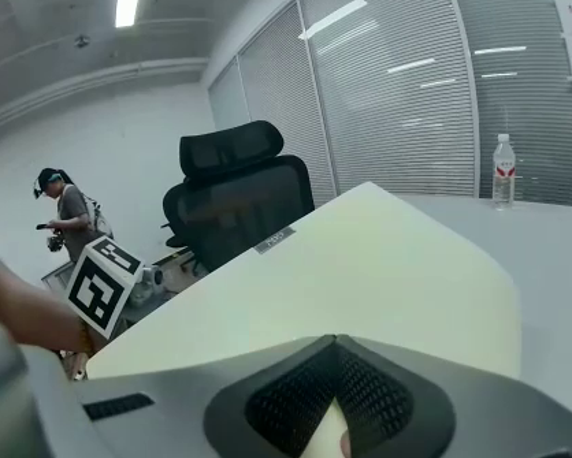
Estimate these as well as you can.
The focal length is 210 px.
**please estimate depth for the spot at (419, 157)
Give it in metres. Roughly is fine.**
approx. 1.04 m

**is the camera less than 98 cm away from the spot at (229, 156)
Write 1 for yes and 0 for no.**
1

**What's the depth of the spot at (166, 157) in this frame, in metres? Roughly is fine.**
approx. 2.88 m

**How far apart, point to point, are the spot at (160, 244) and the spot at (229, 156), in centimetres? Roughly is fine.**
approx. 283 cm

